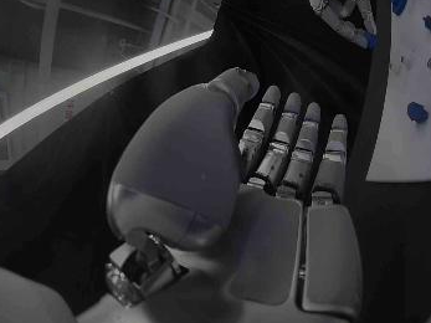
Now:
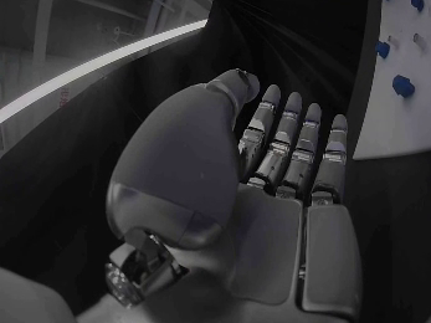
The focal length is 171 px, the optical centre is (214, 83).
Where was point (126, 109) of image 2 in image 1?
[132, 125]
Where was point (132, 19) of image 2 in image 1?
[137, 31]
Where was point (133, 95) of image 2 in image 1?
[140, 109]
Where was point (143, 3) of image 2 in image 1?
[148, 15]
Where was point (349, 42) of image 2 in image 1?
[355, 50]
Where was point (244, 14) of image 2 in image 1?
[249, 25]
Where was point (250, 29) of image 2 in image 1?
[255, 40]
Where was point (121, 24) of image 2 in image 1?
[126, 36]
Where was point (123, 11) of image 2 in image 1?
[128, 24]
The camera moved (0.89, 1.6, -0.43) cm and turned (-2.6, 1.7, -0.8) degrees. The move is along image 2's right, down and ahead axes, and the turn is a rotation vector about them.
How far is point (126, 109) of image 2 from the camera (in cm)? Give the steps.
In image 1: (132, 125)
Lens distortion: too large to triangulate
Estimated depth ≈ 71.0 cm
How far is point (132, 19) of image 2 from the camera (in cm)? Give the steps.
In image 1: (137, 31)
Lens distortion: too large to triangulate
Estimated depth ≈ 228.6 cm
